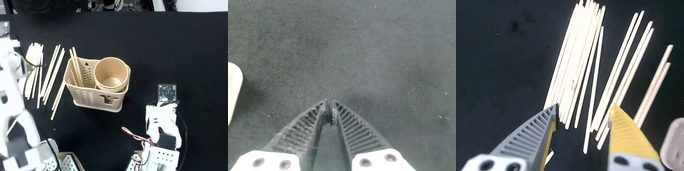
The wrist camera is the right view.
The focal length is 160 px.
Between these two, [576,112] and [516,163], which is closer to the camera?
[516,163]

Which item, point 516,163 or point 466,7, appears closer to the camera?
point 516,163

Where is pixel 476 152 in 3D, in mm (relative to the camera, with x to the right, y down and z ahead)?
(-145, 110, 262)

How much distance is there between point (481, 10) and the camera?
28.0 centimetres

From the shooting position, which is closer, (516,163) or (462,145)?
(516,163)

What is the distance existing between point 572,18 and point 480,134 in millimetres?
238

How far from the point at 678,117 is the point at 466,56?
0.343m

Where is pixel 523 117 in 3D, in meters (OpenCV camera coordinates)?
(-0.067, 0.054, 0.256)

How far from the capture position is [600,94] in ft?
0.792

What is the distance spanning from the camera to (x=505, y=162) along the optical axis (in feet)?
0.235

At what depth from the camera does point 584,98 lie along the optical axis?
244 mm

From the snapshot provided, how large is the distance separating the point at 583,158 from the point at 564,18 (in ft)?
0.708

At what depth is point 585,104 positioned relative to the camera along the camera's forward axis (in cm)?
24.3

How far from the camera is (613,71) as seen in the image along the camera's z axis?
24.0cm

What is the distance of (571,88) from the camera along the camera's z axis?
0.807 feet

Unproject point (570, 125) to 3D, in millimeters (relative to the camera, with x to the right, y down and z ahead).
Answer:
(7, 63, 243)

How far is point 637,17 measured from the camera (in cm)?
24.4

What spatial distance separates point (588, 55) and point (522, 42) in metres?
0.109

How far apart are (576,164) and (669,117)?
14.8 centimetres

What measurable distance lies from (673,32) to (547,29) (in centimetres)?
18.9

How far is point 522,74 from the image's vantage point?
0.261 meters
